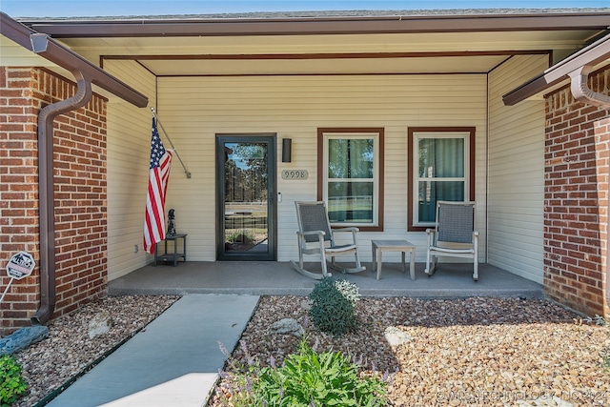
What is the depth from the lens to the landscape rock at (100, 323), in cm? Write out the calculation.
Edge pixels: (99, 312), (99, 336)
Real size parallel to the image plane ≈ 21.1 cm
Size in pixels = 336 - 312 = 24 px
Focal length ≈ 350 px
Distance = focal length * real size / size in pixels = 350 * 21.1 / 24 = 307.7 cm
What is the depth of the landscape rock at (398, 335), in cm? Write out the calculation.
Edge pixels: (384, 337), (412, 337)
Real size parallel to the image plane ≈ 23.1 cm
Size in pixels = 412 - 384 = 28 px
Distance = focal length * real size / size in pixels = 350 * 23.1 / 28 = 288.8 cm
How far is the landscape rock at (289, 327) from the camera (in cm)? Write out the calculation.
Edge pixels: (271, 325), (304, 329)
Real size parallel to the image plane ≈ 29.1 cm
Size in pixels = sqrt((304 - 271)^2 + (329 - 325)^2) = 33 px
Distance = focal length * real size / size in pixels = 350 * 29.1 / 33 = 308.6 cm
